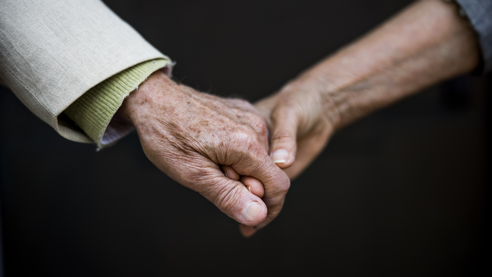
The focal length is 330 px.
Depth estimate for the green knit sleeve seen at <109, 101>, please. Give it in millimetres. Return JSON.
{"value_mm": 262}
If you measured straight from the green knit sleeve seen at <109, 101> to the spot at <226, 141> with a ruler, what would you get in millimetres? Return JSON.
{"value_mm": 100}
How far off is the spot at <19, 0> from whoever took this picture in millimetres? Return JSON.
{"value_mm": 247}
